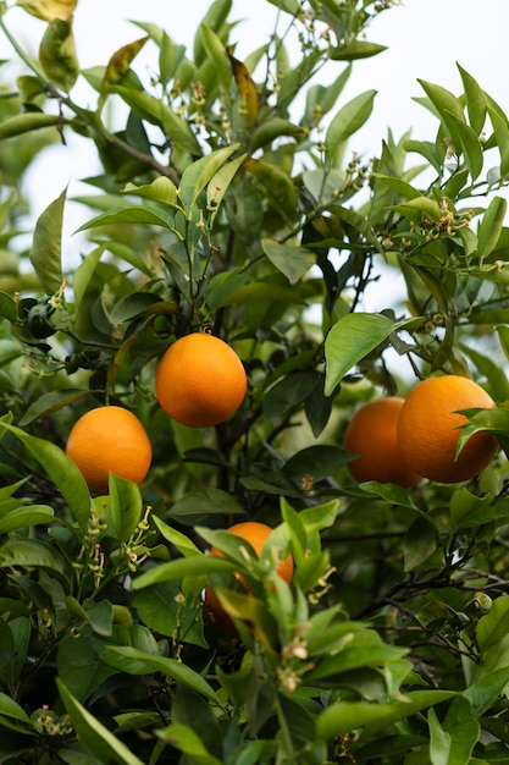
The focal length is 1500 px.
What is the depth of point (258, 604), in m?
0.93
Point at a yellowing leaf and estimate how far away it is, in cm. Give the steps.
Location: (245, 89)
Edge pixels: (230, 53), (253, 124)
Size in the image = √((253 - 230)² + (124 - 53)²) = 75 px
Real size ≈ 6.7 cm
Distance from the camera = focal length · real size / size in the image = 1500 · 6.7 / 75 = 134.0 cm
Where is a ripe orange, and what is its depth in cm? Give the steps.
Location: (258, 545)
Edge pixels: (216, 622), (267, 526)
Size in the image = √((267 - 216)² + (622 - 526)²) = 109 px
Real size ≈ 8.3 cm
Distance from the camera = focal length · real size / size in the image = 1500 · 8.3 / 109 = 114.2 cm
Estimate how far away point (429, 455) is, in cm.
116.6
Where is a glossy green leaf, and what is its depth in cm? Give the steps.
Location: (156, 665)
Edge pixels: (103, 649), (217, 697)
Size in the image = √((217 - 103)² + (697 - 649)²) = 124 px
Real size ≈ 8.2 cm
Distance from the camera = focal length · real size / size in the image = 1500 · 8.2 / 124 = 99.2 cm
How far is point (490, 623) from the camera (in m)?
1.09
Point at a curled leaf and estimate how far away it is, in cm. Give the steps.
Location: (60, 54)
Edge pixels: (56, 18), (64, 89)
Size in the image = √((64 - 56)² + (89 - 18)²) = 71 px
Real size ≈ 6.5 cm
Distance from the camera = focal length · real size / size in the image = 1500 · 6.5 / 71 = 137.3 cm
